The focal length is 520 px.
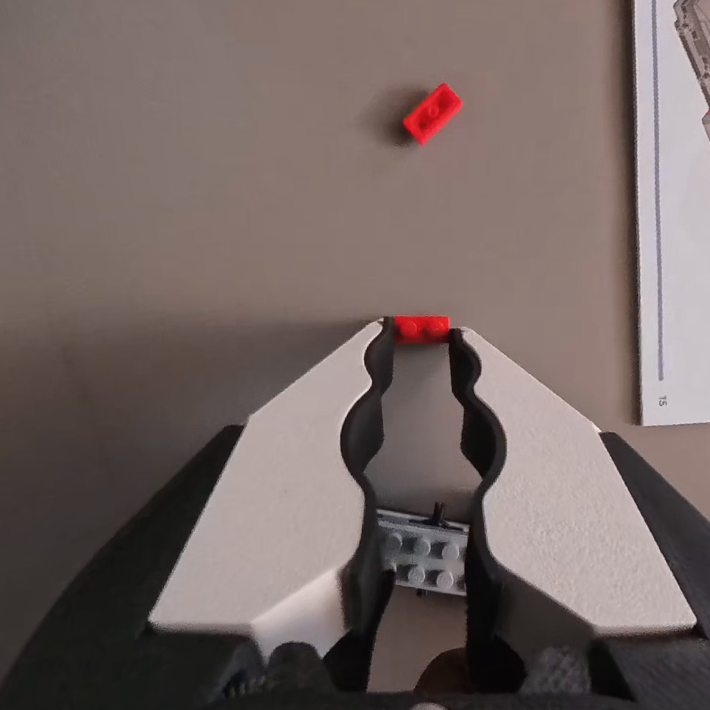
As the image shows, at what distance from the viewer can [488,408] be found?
9.9 cm

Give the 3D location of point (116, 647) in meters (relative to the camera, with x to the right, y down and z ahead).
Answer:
(-0.027, 0.035, 0.064)

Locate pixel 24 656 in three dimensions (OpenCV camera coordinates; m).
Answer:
(-0.037, 0.035, 0.065)

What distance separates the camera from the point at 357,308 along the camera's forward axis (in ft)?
0.52

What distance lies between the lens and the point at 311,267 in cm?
15.9

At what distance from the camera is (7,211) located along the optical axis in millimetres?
169

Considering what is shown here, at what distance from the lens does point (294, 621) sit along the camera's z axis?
6.5 centimetres

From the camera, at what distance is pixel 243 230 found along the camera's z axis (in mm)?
161

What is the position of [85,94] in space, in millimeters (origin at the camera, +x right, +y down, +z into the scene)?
(-73, -73, 165)

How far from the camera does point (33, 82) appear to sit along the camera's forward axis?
0.17 meters

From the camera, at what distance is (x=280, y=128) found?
6.27 inches

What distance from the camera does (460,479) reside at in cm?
15.5
